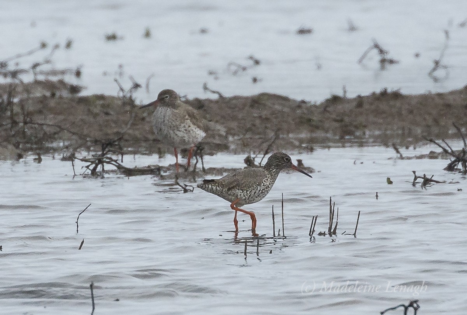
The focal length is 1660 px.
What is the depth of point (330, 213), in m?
17.953
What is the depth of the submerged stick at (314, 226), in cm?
1789.1
